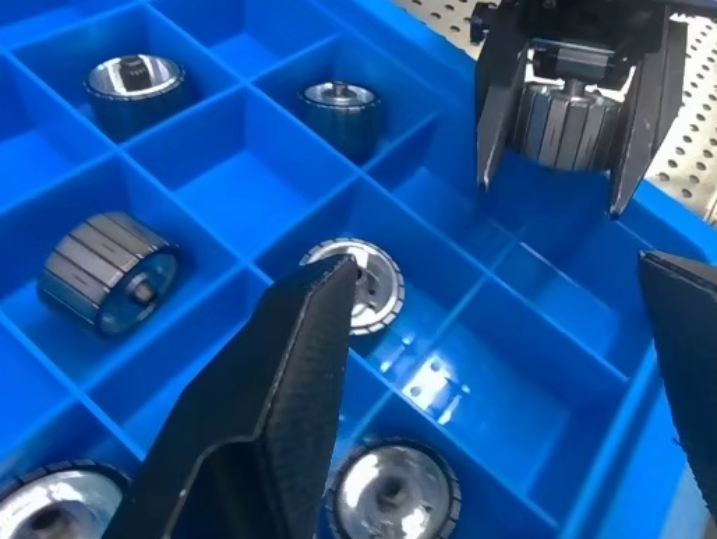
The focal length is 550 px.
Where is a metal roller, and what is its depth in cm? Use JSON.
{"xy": [109, 272], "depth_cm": 15.5}
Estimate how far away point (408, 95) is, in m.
0.22
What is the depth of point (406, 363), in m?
0.19
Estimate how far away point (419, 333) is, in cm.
19.5
